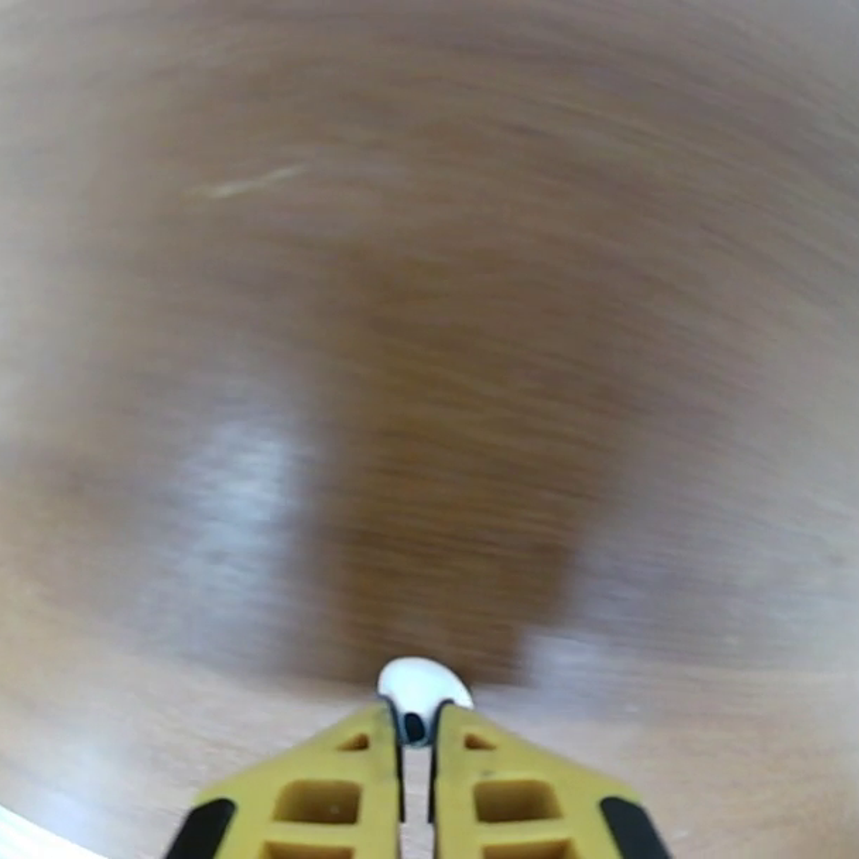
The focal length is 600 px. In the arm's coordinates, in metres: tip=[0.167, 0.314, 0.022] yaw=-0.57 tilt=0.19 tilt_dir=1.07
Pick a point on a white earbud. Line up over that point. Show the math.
White earbud: at (416, 688)
Going straight down, the gripper lands at: (440, 691)
Offset right in the picture ≈ -0.004 m
Offset up in the picture ≈ 0.003 m
Picture right, in the arm's axes = (cos(yaw), sin(yaw)) = (cos(-0.57), sin(-0.57)) = (0.842, -0.540)
Picture up, in the arm's axes = (-sin(yaw), cos(yaw)) = (0.540, 0.842)
Move = offset right * picture right + offset up * picture up = -0.004 * (0.842, -0.540) + 0.003 * (0.540, 0.842) = (-0.002, 0.005) m
Goal = tip + move = (0.167, 0.314) + (-0.002, 0.005) = (0.165, 0.319) m
Length of the move = sqrt((-0.002)^2 + 0.005^2) = 0.005 m
Already lined up (within 0.02 m)? 0.005 < 0.02, so yes
